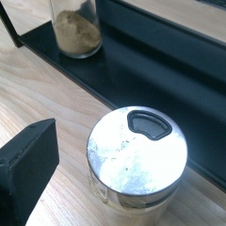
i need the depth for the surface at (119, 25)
346 mm.

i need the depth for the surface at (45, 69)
307 mm.

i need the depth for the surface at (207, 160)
191 mm.

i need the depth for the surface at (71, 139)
228 mm.

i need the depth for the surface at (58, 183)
199 mm.

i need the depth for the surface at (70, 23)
258 mm.

